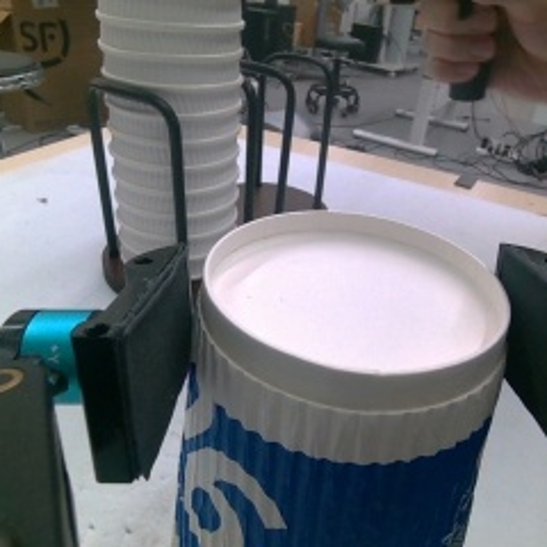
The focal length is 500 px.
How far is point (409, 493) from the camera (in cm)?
7.9
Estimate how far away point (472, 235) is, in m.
0.448
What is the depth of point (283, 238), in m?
0.109
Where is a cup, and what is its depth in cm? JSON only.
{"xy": [352, 399], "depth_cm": 7.2}
